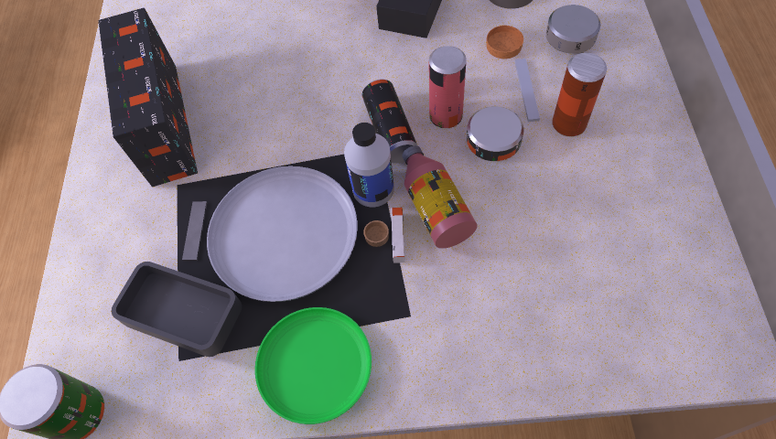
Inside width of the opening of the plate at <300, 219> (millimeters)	216
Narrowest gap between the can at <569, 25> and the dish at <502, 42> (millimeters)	42
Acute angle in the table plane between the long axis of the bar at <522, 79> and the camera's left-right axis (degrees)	86
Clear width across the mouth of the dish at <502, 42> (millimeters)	60
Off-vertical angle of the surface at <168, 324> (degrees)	90
